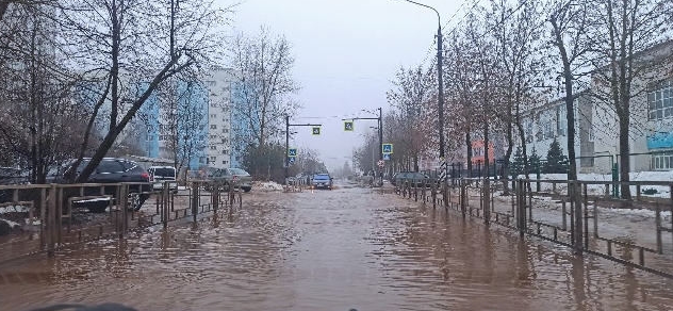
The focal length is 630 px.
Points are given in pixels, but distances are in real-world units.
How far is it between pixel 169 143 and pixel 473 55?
22.2 metres

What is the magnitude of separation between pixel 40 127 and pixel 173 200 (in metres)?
3.77

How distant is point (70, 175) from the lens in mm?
15747

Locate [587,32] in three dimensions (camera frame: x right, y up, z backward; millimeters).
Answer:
(8444, 4141, -21110)

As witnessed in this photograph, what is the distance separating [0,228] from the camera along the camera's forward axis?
8.13m

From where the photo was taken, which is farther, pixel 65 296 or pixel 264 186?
pixel 264 186

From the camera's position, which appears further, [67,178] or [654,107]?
[654,107]

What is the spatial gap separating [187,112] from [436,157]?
19.2 m

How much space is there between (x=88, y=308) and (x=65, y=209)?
769cm

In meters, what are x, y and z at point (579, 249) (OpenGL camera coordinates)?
(3.62, -1.40, -9.33)

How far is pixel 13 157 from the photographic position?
1554 centimetres

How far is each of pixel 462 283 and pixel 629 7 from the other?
53.2ft

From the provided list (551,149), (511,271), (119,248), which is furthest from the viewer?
(551,149)

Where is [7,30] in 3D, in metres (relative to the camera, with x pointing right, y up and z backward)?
(-6.08, 2.32, -11.55)

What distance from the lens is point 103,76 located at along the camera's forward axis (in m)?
16.3

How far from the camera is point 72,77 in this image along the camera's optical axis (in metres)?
12.9

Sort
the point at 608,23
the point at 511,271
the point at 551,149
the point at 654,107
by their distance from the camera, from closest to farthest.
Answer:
the point at 511,271 < the point at 608,23 < the point at 654,107 < the point at 551,149

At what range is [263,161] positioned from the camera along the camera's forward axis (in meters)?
55.3

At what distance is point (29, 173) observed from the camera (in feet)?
51.7

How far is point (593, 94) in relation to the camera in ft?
73.1

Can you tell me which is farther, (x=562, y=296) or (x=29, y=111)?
(x=29, y=111)

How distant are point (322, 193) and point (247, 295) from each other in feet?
106

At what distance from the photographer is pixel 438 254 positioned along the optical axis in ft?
32.2
